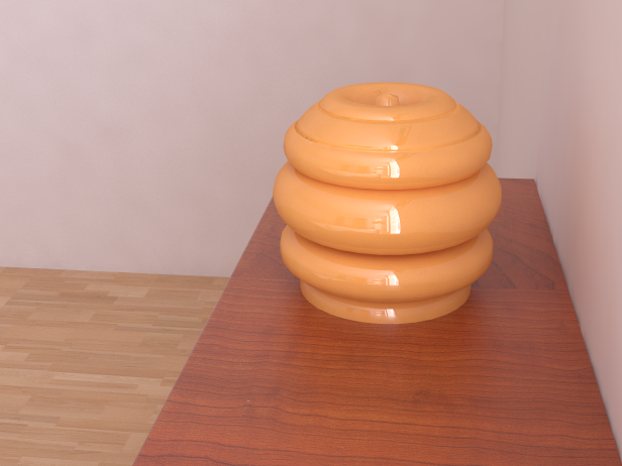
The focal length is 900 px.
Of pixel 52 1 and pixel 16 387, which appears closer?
pixel 16 387

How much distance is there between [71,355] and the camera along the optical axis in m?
2.19

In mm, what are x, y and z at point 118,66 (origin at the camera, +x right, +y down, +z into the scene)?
(-522, -453, 2399)

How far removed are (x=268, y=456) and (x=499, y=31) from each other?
1.69 meters

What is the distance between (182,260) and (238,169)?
1.09 ft

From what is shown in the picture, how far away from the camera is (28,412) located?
1963 mm

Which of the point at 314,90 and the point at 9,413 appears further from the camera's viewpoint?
the point at 314,90

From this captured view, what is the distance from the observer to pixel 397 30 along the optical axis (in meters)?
2.26

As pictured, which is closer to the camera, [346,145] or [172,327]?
[346,145]

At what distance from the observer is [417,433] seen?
808mm

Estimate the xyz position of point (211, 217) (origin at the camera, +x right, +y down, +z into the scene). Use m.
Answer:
(-0.28, -0.04, 2.53)

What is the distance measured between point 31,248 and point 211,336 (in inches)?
71.6

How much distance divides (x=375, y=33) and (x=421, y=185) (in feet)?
4.66

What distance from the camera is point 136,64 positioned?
2389 millimetres

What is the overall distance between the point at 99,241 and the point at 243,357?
1.76m

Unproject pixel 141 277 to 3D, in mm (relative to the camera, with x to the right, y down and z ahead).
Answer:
(-490, 130, 2597)

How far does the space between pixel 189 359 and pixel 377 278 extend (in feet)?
0.70

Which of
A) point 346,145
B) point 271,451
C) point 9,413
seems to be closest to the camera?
point 271,451

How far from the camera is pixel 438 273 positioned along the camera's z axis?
96cm

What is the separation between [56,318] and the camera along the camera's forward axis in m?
2.37

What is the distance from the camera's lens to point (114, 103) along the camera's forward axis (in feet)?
8.00

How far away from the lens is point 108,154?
8.20 ft

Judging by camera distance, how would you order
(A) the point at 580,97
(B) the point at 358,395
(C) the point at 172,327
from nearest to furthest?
(B) the point at 358,395 < (A) the point at 580,97 < (C) the point at 172,327
